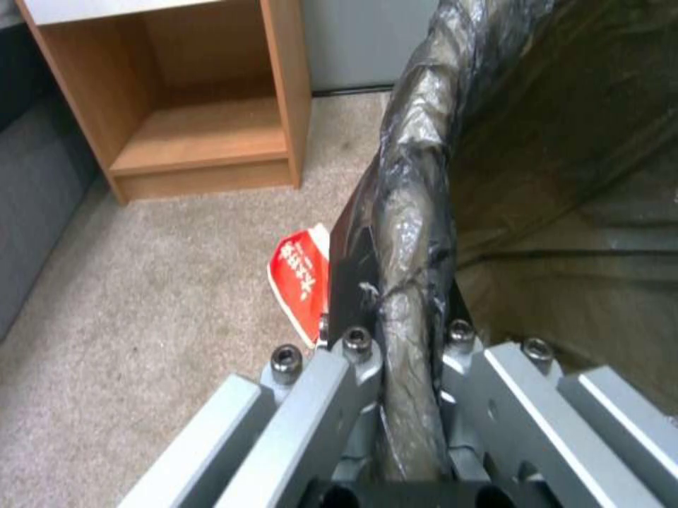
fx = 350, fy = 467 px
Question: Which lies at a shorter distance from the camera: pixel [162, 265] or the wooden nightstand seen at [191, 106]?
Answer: pixel [162, 265]

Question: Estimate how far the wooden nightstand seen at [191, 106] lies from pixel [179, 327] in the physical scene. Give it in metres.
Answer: 0.451m

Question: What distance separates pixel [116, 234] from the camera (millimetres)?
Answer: 653mm

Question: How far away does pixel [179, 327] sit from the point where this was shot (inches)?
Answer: 20.3in

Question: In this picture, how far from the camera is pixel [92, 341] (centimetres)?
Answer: 51.7cm

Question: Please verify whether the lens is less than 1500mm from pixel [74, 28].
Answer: yes

